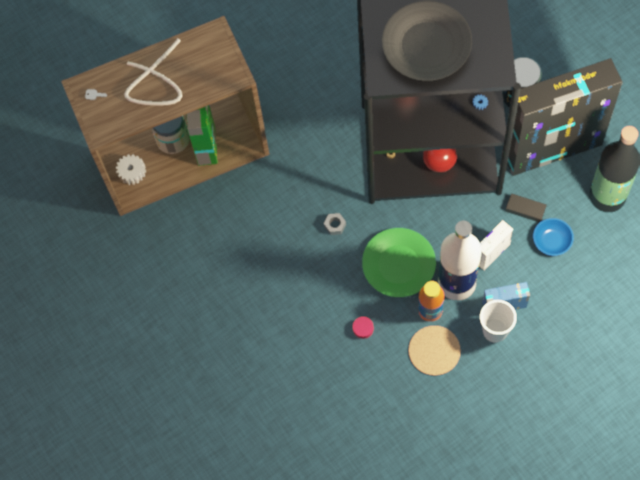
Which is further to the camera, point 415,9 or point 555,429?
point 555,429

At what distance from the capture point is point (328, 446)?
2.864 meters

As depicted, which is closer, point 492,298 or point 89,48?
point 492,298

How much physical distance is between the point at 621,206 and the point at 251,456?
906 millimetres

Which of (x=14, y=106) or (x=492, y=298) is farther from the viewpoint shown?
(x=14, y=106)

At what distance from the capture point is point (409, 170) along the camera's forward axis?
3049 mm

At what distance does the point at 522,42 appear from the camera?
10.363 ft

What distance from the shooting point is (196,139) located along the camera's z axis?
116.51 inches

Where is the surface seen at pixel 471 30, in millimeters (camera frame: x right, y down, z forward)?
(271, -374, 2628)

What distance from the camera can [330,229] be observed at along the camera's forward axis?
3.004 meters

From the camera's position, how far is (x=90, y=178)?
3.092 metres

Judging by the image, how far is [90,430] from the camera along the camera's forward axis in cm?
289.8

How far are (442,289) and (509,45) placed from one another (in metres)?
0.562

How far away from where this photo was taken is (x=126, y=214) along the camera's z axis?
305.9 cm

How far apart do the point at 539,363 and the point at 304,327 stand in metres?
0.472

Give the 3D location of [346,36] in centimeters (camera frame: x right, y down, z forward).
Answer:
(5.7, -44.1, 318.4)

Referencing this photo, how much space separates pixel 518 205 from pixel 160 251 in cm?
74.0
